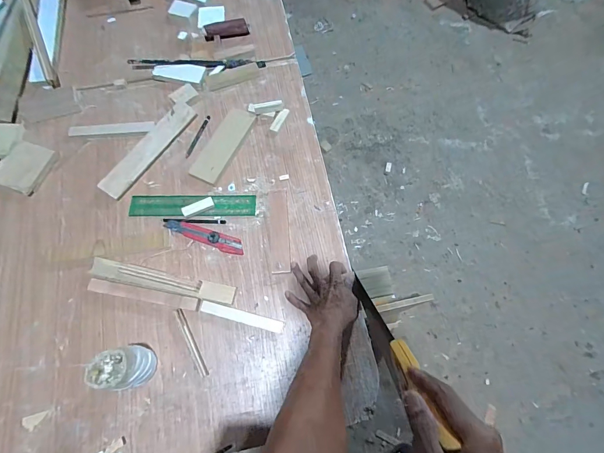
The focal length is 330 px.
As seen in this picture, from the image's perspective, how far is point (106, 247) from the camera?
63.5 centimetres

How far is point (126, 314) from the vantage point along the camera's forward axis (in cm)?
60.2

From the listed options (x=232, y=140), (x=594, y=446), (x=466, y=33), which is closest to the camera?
(x=232, y=140)

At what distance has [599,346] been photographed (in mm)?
1291

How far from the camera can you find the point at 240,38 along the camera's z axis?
84.0 centimetres

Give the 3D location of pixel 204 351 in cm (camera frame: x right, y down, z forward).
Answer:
(-17.2, 21.9, 58.0)

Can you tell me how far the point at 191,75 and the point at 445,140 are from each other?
4.234ft

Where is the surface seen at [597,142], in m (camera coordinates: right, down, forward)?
(1.479, -0.422, 1.660)

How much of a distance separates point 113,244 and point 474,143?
1631 mm

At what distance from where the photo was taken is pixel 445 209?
1.49 meters

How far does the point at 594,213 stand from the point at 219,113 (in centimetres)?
167.5

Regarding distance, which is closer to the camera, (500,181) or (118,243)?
(118,243)

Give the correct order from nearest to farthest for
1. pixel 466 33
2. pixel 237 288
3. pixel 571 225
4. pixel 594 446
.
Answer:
pixel 237 288
pixel 594 446
pixel 571 225
pixel 466 33

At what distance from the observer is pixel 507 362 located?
4.173 ft

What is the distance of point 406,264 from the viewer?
140.4cm

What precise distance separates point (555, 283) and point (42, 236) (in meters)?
1.74

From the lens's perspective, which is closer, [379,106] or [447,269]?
[447,269]

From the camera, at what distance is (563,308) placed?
4.408 ft

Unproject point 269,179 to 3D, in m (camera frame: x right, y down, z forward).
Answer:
(-0.069, -0.100, 0.697)

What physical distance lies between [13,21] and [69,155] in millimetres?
431

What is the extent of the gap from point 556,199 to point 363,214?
0.89 metres

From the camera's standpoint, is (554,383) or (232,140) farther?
(554,383)

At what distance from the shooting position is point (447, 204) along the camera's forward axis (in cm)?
150.3
